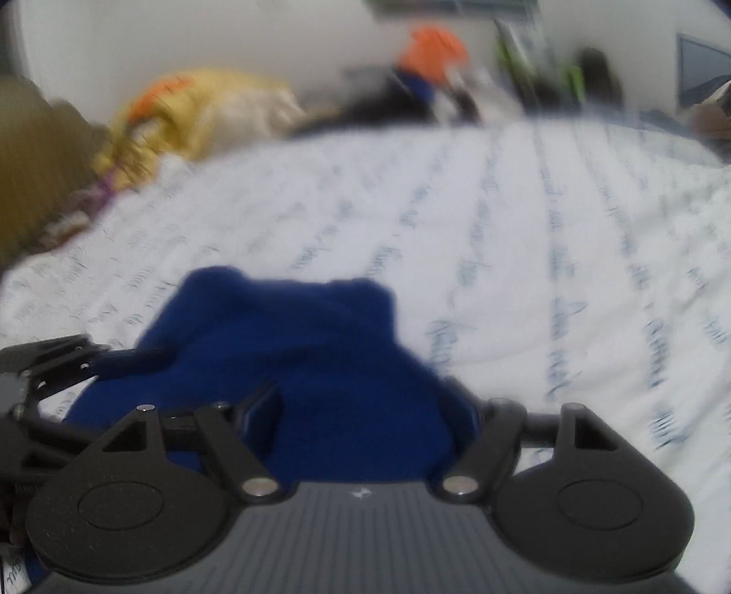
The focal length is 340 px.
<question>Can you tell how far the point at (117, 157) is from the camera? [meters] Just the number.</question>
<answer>0.722</answer>
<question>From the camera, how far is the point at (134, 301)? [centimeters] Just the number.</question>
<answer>27.2</answer>
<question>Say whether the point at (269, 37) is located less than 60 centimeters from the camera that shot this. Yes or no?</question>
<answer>No</answer>
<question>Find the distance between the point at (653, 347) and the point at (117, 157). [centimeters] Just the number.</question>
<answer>113.7</answer>
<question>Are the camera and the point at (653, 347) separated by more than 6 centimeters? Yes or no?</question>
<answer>Yes</answer>
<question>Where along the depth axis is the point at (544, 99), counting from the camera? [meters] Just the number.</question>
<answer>0.628</answer>
